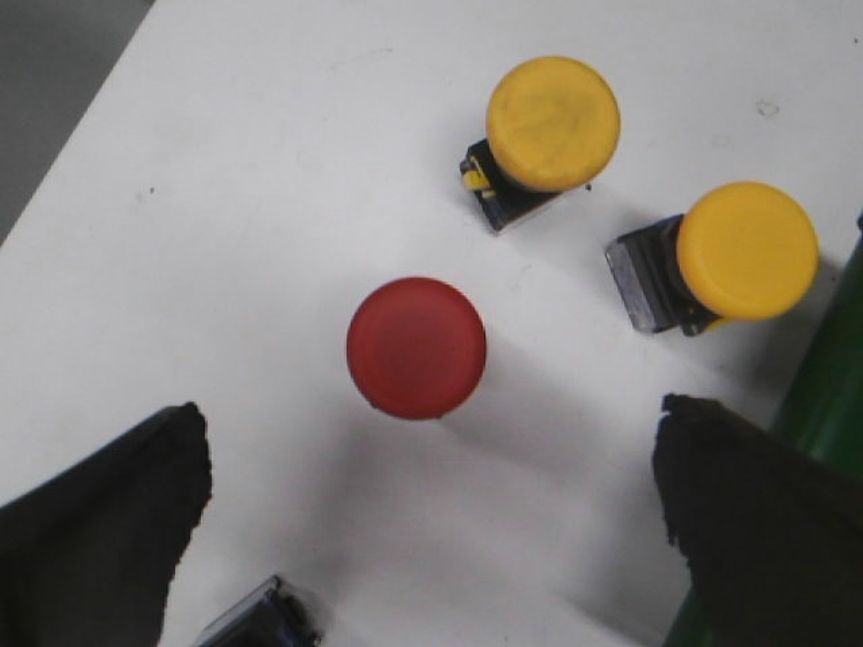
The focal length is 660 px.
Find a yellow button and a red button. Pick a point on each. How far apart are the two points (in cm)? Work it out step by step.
Yellow button: at (747, 241), depth ≈ 18.3 cm
Red button: at (418, 333), depth ≈ 17.8 cm
Offset in the image plane ≈ 9.4 cm
Depth offset = 18.3 - 17.8 = 0.5 cm
Distance = √(offset in the image plane² + depth offset²) = √(9.4² + 0.5²) = 9.4 cm
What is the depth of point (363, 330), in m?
0.178
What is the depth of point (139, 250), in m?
0.252
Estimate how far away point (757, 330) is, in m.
0.256
